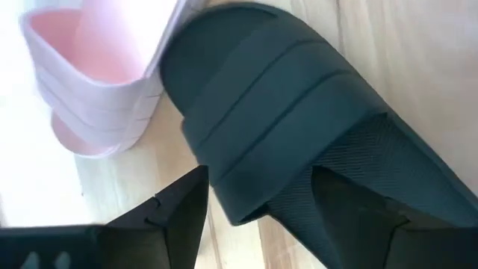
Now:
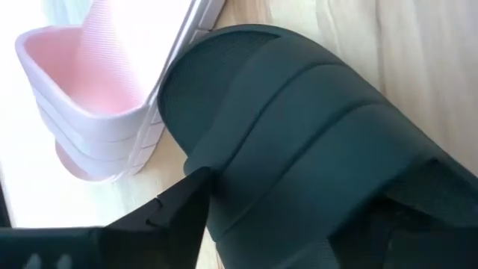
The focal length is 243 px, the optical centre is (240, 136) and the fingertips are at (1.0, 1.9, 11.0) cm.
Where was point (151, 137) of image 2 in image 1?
[146, 110]
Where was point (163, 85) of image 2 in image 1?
[164, 56]
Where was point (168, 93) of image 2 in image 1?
[169, 61]
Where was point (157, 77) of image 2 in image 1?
[154, 51]
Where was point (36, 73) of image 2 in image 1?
[40, 44]
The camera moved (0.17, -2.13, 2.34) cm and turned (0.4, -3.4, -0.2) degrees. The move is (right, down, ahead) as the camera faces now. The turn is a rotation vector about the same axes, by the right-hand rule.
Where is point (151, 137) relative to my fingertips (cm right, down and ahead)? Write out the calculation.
In image 1: (146, 110)
Lens distortion: small
Without the rotation = (146, 110) rotated by (-0.4, 3.4, 0.2) degrees = (162, 112)
Shift in y = 112 − 137 = -25 px
Pixels from centre = 112 − 136 = -24 px
Depth = (focal length × move down − pixels from centre × move ahead) ÷ shift = (243 × (-2.13) − (-24) × 2.34) ÷ (-25) = (-517.59 − (-56.16)) ÷ (-25) = -461.43 ÷ (-25) = 18.5 cm
Right of the camera = (x − centre x) × depth ÷ focal length = (151 − 240) × 18.5 ÷ 243 = -6.8 cm
Down from the camera = (y − centre y) × depth ÷ focal length = (137 − 136) × 18.5 ÷ 243 = 0.1 cm
Offset = (right, down, depth) − fingertips = (-6.8, 0.1, 18.5) − (1.0, 1.9, 11.0) = (-7.8, -1.8, 7.5) cm
Between the fingers? no
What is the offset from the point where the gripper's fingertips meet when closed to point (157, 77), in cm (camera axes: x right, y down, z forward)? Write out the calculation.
In image 1: (154, 51)
Lens distortion: small
Without the rotation = (154, 51) rotated by (-0.4, 3.4, 0.2) degrees = (170, 54)
Shift in y = 54 − 77 = -23 px
Pixels from centre = 54 − 136 = -82 px
Depth = (focal length × move down − pixels from centre × move ahead) ÷ shift = (243 × (-2.13) − (-82) × 2.34) ÷ (-23) = (-517.59 − (-191.88)) ÷ (-23) = -325.71 ÷ (-23) = 14.2 cm
Right of the camera = (x − centre x) × depth ÷ focal length = (157 − 240) × 14.2 ÷ 243 = -4.9 cm
Down from the camera = (y − centre y) × depth ÷ focal length = (77 − 136) × 14.2 ÷ 243 = -3.4 cm
Offset = (right, down, depth) − fingertips = (-4.9, -3.4, 14.2) − (1.0, 1.9, 11.0) = (-5.9, -5.3, 3.2) cm
Between the fingers? no
